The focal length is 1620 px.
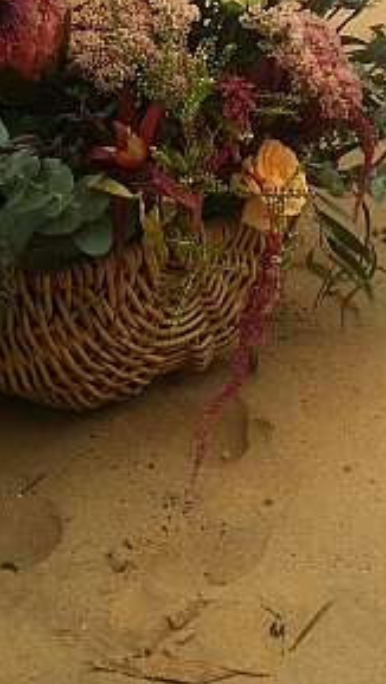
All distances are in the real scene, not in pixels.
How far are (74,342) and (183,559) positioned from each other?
34 cm

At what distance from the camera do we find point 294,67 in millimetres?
2278

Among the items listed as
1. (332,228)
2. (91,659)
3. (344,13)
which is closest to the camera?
(91,659)

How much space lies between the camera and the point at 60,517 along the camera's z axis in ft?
7.54

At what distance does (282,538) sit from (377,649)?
238 mm

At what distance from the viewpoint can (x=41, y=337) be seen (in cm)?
230

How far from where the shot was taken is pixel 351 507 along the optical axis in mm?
2297

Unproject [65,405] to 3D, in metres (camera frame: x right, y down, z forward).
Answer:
(-0.19, 0.09, 2.43)

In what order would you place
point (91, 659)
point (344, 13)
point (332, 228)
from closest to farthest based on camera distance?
1. point (91, 659)
2. point (332, 228)
3. point (344, 13)

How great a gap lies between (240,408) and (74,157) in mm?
507

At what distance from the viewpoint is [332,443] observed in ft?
7.94

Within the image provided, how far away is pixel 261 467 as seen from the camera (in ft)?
7.80

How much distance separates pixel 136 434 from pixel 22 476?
190mm

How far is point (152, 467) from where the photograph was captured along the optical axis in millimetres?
2384

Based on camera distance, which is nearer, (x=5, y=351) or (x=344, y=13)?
(x=5, y=351)

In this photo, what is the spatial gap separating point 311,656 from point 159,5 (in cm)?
90

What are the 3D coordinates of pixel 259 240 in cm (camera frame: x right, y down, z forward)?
(10, -15, 241)

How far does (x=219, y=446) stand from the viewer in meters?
2.43

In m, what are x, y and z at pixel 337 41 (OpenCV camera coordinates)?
(0.21, -0.44, 2.34)

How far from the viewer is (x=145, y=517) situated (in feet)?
7.52

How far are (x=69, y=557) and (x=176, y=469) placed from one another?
23cm
